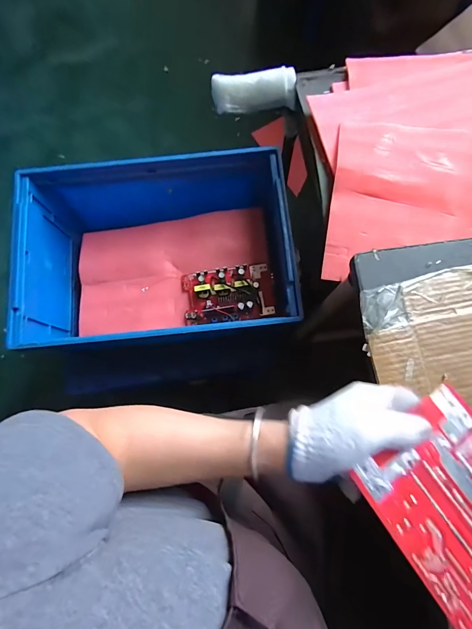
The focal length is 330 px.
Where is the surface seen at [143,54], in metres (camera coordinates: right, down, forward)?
(-0.381, -1.074, 1.346)

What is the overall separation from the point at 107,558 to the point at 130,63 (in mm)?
1678

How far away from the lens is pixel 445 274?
0.392 m

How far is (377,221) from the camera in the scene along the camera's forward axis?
1.662 ft

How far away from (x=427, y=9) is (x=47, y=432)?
1376 mm

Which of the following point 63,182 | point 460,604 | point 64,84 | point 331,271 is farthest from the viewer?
point 64,84

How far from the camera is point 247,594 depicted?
0.197m

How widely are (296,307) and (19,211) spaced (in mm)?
564

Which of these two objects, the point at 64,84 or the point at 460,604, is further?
the point at 64,84

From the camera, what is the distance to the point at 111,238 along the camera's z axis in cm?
78.9

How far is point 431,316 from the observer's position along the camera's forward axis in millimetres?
381

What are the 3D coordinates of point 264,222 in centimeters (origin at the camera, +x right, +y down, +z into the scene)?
(6.9, -22.1, 78.2)

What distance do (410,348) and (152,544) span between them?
31.8 centimetres

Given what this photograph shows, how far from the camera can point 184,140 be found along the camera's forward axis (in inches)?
52.77

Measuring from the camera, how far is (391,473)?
0.274 metres

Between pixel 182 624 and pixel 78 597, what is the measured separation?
56 millimetres

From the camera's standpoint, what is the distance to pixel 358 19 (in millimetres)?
1012

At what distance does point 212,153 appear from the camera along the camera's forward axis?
66.5 centimetres

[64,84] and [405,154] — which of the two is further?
[64,84]

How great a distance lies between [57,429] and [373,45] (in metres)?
1.363

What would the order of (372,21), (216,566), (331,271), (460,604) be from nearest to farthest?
(216,566), (460,604), (331,271), (372,21)

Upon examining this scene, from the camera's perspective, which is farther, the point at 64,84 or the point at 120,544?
the point at 64,84

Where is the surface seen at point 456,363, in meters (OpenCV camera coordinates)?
(0.248, 0.054, 0.366)
